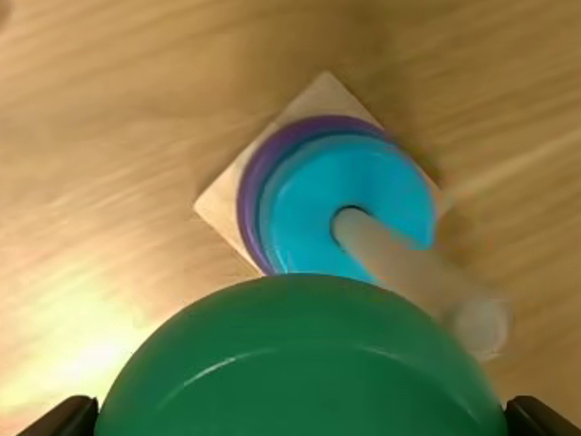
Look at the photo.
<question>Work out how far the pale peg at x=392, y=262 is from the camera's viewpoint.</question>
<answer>16.9 centimeters, roughly.</answer>
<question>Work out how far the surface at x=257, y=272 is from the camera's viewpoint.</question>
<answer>30.1 centimeters, roughly.</answer>
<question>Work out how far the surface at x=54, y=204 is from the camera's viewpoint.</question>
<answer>28.7 centimeters, roughly.</answer>
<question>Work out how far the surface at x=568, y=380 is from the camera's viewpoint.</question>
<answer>32.8 centimeters, roughly.</answer>
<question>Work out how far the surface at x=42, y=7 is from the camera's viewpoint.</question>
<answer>27.3 centimeters, roughly.</answer>
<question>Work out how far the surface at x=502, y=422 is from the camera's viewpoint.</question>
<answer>8.3 centimeters, roughly.</answer>
